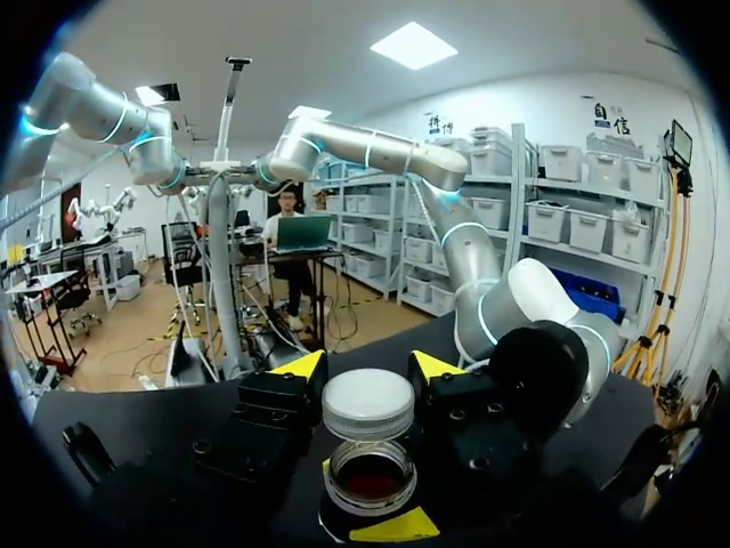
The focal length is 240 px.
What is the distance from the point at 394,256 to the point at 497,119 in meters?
1.860

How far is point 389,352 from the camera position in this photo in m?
0.479

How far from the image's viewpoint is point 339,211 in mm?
3218

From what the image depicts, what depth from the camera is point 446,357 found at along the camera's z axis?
0.462 metres

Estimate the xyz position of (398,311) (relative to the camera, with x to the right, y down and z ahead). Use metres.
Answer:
(0.265, 0.392, 2.282)

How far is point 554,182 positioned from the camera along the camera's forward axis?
1.146 meters

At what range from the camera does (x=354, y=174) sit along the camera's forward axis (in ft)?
9.940

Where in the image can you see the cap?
[367, 403]

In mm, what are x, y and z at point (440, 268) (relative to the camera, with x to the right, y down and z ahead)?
(600, -12, 2013)

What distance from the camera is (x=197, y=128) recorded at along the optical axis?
3.036 metres

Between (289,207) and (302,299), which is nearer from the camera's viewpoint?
(289,207)

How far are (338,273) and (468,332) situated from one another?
9.539ft

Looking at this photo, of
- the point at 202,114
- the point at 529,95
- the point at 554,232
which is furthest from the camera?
the point at 202,114

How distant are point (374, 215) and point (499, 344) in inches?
103.55

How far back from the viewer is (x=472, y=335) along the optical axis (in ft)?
0.999

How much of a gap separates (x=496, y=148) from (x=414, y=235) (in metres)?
1.267

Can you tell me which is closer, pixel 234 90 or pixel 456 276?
pixel 456 276

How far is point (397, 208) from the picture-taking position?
2533mm
